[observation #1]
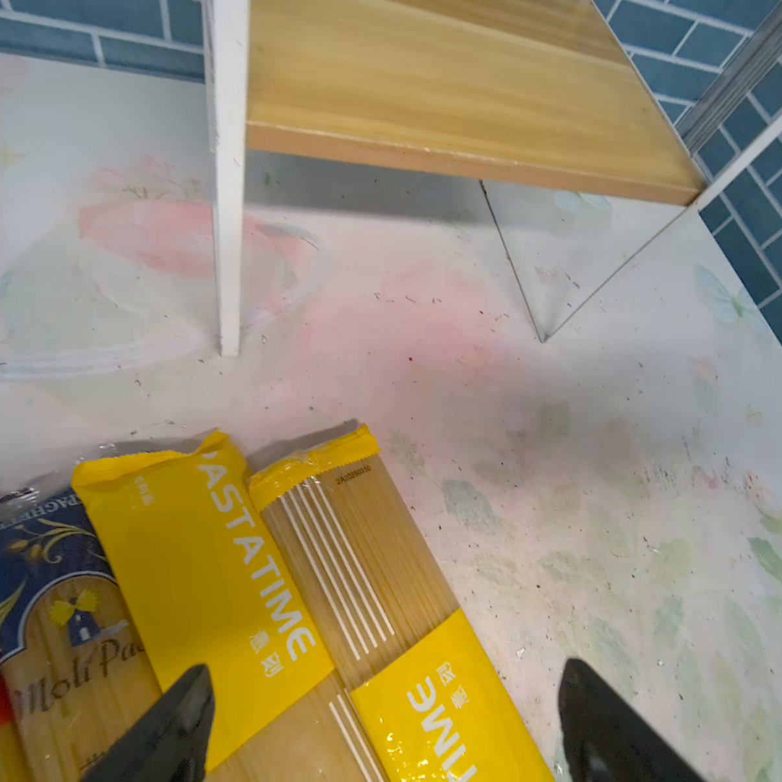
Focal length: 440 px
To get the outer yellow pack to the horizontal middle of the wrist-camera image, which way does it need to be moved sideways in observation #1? right
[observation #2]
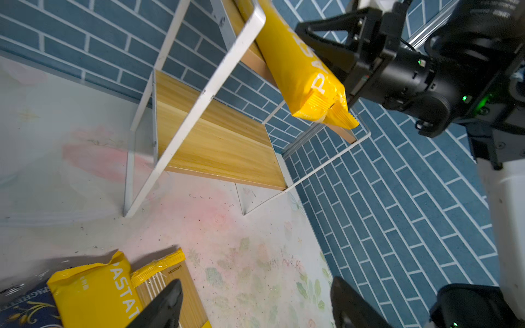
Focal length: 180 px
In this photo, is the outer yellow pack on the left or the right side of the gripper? left
